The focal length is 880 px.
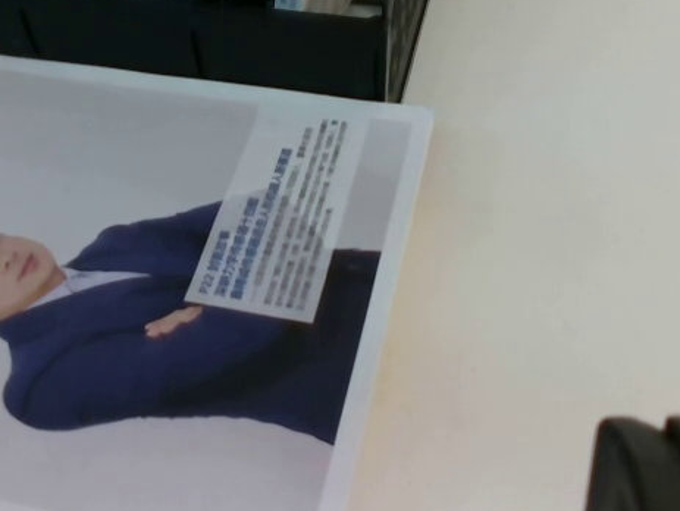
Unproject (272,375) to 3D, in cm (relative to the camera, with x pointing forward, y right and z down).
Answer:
(31.6, -2.4, 4.3)

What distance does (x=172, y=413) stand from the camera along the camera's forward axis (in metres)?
0.306

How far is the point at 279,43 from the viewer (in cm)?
37.8

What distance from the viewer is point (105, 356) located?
12.59 inches

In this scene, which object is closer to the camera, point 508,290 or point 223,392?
point 223,392

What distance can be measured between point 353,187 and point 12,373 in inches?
6.00

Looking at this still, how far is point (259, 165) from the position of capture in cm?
37.7

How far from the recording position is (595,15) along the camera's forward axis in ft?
1.667

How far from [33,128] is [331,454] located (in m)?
0.207

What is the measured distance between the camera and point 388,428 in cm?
35.5

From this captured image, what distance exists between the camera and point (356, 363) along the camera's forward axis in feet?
1.046

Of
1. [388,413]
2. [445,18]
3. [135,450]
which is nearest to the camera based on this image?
[135,450]

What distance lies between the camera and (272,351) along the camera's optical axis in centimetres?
32.1

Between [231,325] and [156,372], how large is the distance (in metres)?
0.033

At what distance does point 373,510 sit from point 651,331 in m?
0.141

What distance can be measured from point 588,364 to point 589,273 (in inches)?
1.85

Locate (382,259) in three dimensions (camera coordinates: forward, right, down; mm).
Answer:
(347, 17, 1)

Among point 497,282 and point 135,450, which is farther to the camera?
point 497,282

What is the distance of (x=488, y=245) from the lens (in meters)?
0.410

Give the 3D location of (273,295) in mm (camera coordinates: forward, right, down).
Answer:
(337, -25, 15)

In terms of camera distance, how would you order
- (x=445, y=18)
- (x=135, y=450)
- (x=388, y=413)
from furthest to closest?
(x=445, y=18)
(x=388, y=413)
(x=135, y=450)

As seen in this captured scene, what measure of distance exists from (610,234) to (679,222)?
3.2 centimetres

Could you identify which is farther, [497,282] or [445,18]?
[445,18]
